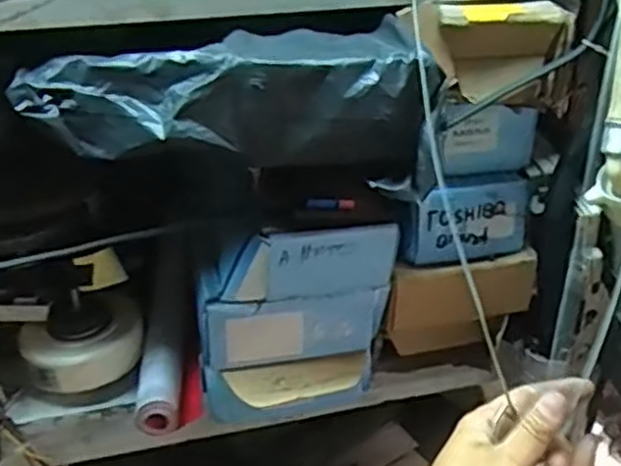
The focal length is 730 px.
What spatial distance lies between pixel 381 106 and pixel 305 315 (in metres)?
0.172

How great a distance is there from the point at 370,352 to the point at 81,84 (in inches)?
11.15

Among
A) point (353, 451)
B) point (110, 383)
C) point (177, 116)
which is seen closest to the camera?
point (177, 116)

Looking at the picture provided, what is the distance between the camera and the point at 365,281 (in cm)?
50.9

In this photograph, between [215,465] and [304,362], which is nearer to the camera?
[304,362]

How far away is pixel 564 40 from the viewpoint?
45.7 cm

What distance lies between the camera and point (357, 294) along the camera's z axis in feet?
1.689

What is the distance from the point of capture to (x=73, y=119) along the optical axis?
422 millimetres

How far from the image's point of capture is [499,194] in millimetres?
517

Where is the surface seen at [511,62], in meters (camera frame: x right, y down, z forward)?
(0.132, -0.112, 0.464)

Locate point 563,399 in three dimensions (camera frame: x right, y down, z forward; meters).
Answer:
(0.145, 0.095, 0.416)

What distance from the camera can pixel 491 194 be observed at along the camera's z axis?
0.516m

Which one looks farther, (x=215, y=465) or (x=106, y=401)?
(x=215, y=465)

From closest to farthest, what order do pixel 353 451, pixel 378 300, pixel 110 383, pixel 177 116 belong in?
pixel 177 116
pixel 378 300
pixel 110 383
pixel 353 451

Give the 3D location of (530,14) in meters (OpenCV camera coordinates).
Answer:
(0.140, -0.139, 0.446)

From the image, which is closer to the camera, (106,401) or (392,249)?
(392,249)

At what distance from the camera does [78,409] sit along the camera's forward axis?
0.577 m

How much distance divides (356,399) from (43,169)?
31.7 centimetres

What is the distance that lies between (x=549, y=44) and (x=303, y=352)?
0.274 metres

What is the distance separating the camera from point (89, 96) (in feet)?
1.374

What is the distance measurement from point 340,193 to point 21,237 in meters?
0.280

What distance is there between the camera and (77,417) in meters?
0.579

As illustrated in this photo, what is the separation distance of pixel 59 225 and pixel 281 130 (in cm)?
27.9
